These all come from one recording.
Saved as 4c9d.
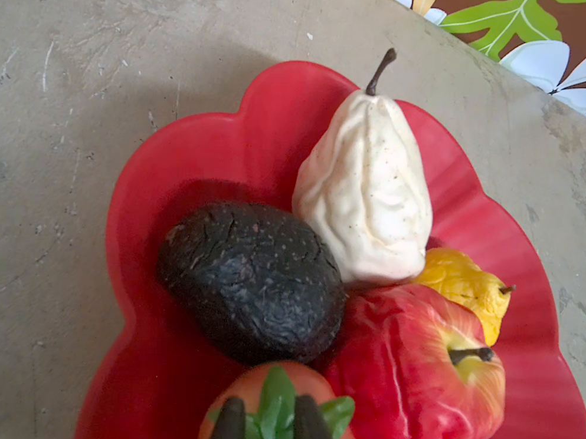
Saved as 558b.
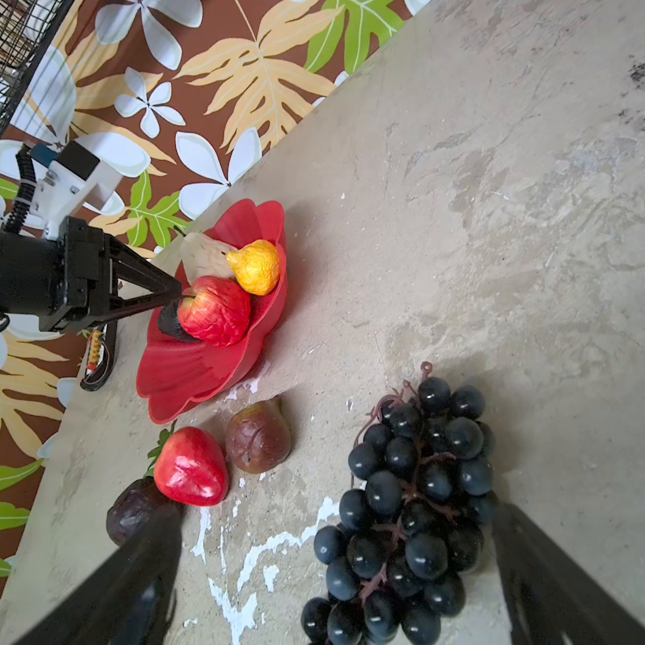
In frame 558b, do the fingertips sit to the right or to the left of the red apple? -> right
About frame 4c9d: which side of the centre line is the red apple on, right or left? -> right
